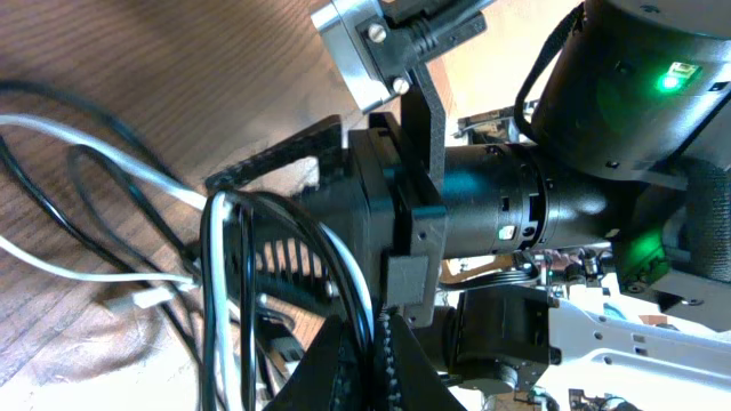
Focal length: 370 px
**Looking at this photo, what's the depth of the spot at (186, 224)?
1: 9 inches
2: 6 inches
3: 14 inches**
1

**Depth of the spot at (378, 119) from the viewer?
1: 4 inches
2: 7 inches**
2

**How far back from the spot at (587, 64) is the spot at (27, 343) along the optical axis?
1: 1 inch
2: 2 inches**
1

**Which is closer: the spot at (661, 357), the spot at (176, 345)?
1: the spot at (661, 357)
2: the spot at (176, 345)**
2

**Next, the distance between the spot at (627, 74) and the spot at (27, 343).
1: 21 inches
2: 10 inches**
2

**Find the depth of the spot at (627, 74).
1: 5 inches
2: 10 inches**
1

